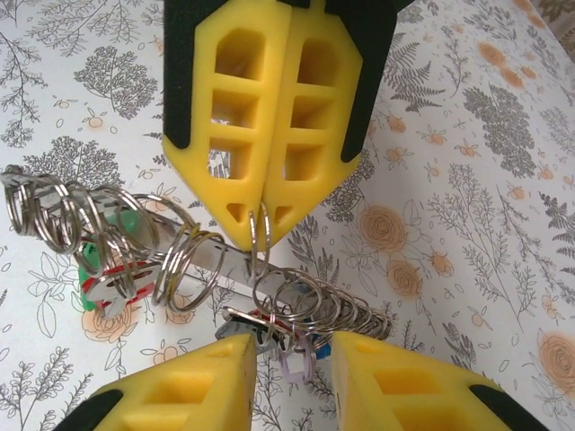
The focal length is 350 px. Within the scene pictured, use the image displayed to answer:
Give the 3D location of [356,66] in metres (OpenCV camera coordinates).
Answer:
(0.016, -0.036, 0.084)

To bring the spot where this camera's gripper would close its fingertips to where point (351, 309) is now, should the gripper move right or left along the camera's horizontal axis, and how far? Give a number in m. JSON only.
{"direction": "right", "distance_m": 0.022}

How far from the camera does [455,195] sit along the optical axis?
0.317 metres

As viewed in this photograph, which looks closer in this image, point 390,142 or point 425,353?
point 425,353

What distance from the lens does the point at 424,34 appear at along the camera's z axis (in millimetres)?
422

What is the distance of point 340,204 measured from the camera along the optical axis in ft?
0.913

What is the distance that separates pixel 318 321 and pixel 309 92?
0.080 m

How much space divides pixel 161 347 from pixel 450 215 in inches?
9.80

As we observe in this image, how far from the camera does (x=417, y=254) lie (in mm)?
277

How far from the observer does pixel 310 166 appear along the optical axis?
0.097m

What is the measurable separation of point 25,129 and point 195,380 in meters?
0.247

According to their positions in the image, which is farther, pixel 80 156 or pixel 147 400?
pixel 80 156

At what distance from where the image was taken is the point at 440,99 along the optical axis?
37.3 cm

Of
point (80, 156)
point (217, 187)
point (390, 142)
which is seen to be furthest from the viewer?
point (390, 142)

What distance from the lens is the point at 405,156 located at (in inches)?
12.63

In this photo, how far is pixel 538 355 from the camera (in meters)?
0.266

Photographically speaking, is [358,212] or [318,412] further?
[358,212]

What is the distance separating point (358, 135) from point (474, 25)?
0.497m

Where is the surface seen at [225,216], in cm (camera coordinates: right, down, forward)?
(-1.7, 0.0, 9.1)

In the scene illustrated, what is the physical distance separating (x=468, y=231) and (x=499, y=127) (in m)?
0.154

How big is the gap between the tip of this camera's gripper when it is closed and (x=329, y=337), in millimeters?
47

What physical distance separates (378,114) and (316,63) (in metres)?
0.267

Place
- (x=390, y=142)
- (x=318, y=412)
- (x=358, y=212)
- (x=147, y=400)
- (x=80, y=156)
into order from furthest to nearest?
(x=390, y=142), (x=358, y=212), (x=80, y=156), (x=318, y=412), (x=147, y=400)

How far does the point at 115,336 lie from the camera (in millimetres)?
196

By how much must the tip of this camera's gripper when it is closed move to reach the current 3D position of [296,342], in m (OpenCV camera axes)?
(0.001, 0.013, 0.040)

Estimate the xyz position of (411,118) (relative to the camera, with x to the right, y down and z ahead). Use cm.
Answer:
(12.1, -9.7, 34.7)

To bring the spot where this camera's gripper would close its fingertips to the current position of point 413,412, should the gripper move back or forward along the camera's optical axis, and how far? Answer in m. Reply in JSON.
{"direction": "back", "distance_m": 0.035}
